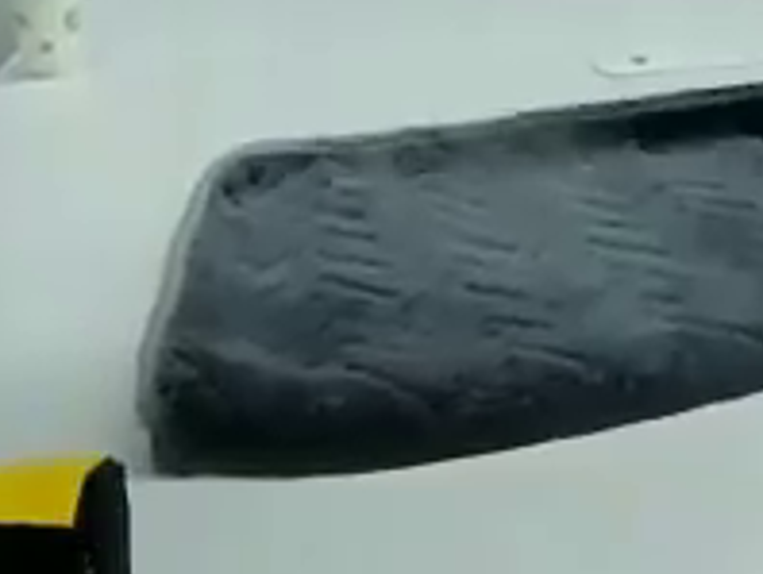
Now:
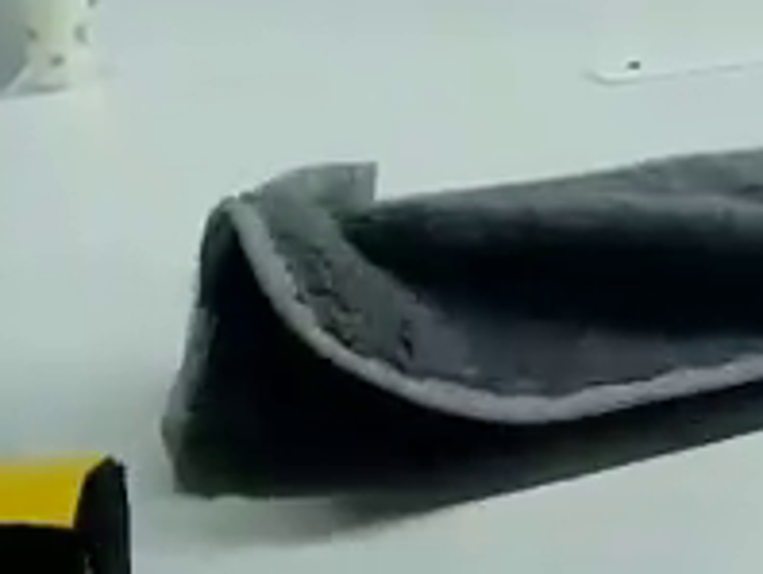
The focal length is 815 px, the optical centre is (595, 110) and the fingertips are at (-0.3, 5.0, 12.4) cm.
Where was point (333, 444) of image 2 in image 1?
[317, 424]
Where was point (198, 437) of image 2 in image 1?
[175, 418]
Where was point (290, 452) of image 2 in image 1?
[273, 432]
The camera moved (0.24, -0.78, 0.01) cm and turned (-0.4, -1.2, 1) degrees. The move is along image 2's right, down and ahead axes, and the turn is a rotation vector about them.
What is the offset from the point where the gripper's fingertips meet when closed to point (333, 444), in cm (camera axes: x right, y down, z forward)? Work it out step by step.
Same point in image 1: (317, 424)
Lens distortion: too large to triangulate
Depth ~ 20.8 cm
Right of the camera ~ -7.4 cm
Down from the camera ~ 9.5 cm
Offset = (right, down, depth) - fingertips = (-7.4, 9.5, 20.8) - (-0.3, 5.0, 12.4) = (-7.1, 4.5, 8.4) cm
Is that point where the fingertips would close? no
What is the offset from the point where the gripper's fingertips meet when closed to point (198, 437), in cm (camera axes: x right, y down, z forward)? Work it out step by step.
Same point in image 1: (175, 418)
Lens distortion: too large to triangulate
Depth ~ 20.0 cm
Right of the camera ~ -11.4 cm
Down from the camera ~ 9.4 cm
Offset = (right, down, depth) - fingertips = (-11.4, 9.4, 20.0) - (-0.3, 5.0, 12.4) = (-11.1, 4.4, 7.6) cm
Is that point where the fingertips would close? no
